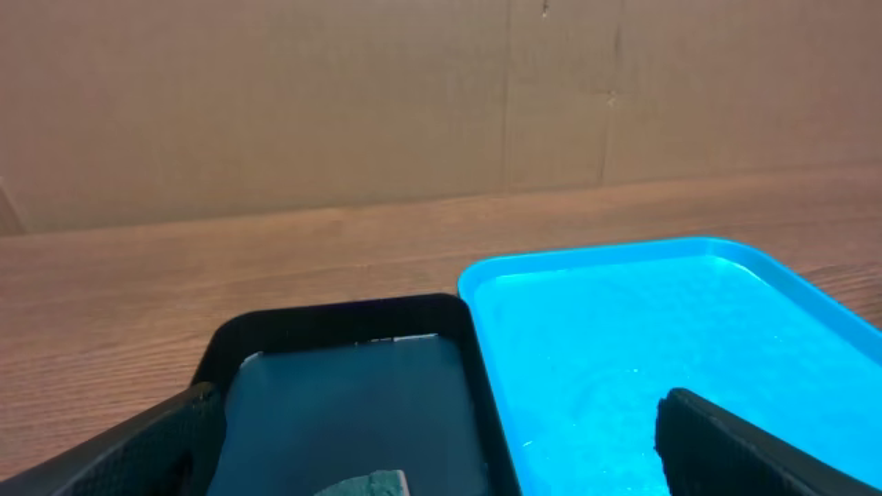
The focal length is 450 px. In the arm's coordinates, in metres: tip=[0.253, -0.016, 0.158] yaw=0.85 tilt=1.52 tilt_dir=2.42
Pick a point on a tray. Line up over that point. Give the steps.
Tray: at (620, 323)
Going straight down, the gripper lands: below the image
Error right in the image: about 0.146 m
Error up in the image: about 0.229 m
Image right, in the arm's axes = (cos(yaw), sin(yaw)) = (cos(0.85), sin(0.85)) = (0.660, 0.751)
Image up, in the arm's axes = (-sin(yaw), cos(yaw)) = (-0.751, 0.660)
Move = error right * image right + error up * image up = 0.146 * (0.660, 0.751) + 0.229 * (-0.751, 0.660) = (-0.076, 0.261) m
Goal = tip + move = (0.253, -0.016) + (-0.076, 0.261) = (0.177, 0.245) m
Length of the move = sqrt((-0.076)^2 + 0.261^2) = 0.272 m
Already lined up (within 0.02 m)? 0.272 >= 0.02, so no
